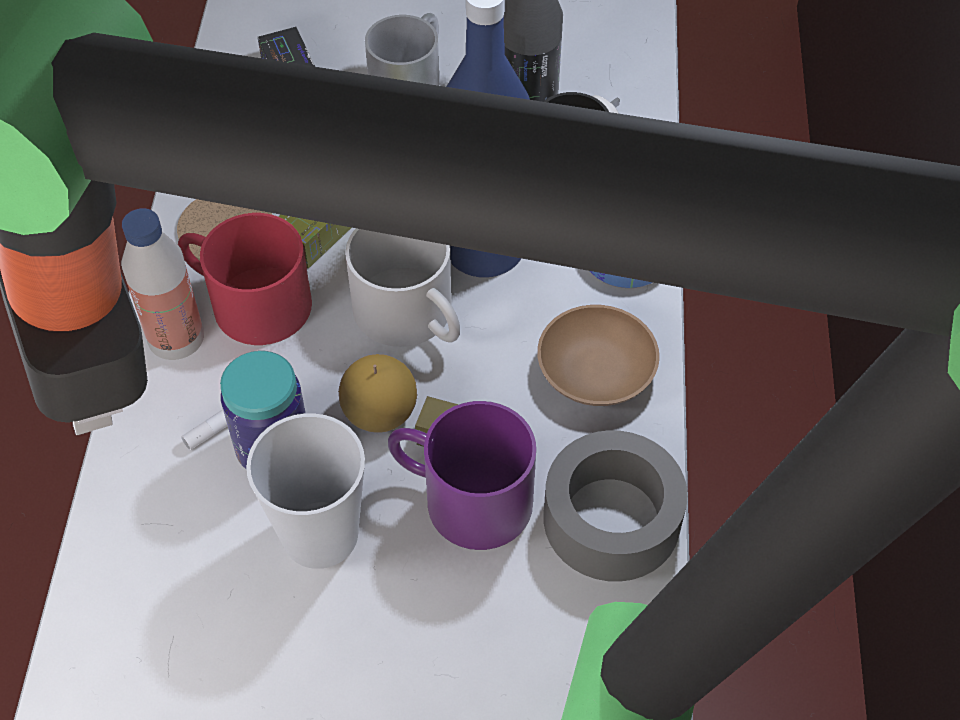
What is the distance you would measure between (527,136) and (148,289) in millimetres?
723

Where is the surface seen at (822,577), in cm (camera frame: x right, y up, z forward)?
(15.6, -9.9, 62.9)

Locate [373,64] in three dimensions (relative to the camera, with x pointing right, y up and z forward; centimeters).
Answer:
(-10.4, 28.7, 134.4)

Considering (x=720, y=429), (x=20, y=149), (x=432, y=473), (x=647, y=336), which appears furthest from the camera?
(x=720, y=429)

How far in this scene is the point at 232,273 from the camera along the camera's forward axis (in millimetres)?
1278

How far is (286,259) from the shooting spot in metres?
1.271

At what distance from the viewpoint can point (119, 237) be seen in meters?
2.174

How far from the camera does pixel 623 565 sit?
1085 mm

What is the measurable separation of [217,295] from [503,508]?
32.5 centimetres

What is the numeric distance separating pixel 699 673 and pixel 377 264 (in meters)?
0.625

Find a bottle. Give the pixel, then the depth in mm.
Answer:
(160,287), 1151 mm

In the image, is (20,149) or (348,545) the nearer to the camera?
(20,149)

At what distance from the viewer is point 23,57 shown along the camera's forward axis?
1.734 ft

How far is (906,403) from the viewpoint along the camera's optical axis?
522 mm

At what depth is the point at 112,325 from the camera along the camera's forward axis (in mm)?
669

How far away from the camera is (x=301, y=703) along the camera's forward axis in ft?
3.446

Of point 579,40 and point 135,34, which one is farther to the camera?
point 579,40

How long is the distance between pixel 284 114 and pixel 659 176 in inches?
5.53
